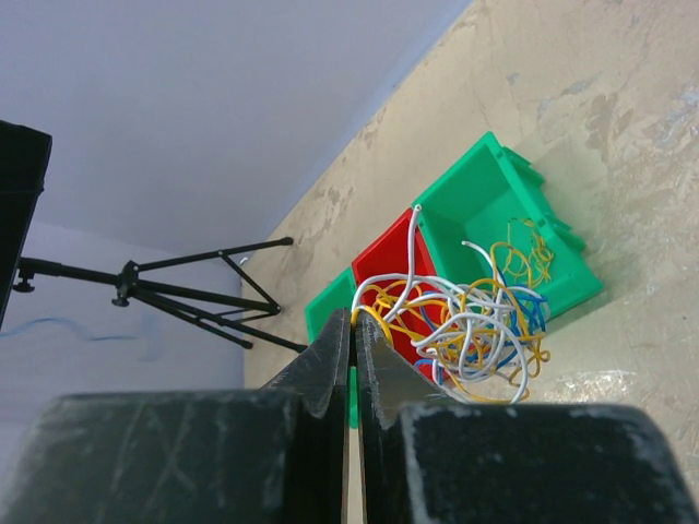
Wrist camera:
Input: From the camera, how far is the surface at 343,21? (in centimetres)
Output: 65.0 centimetres
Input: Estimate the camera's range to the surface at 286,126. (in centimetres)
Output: 79.3 centimetres
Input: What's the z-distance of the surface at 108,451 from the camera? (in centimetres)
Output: 3.1 centimetres
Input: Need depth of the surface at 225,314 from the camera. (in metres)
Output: 1.050 metres
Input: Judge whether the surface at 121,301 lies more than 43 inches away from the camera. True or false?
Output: false
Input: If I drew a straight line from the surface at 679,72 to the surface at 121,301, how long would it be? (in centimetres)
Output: 76.1 centimetres
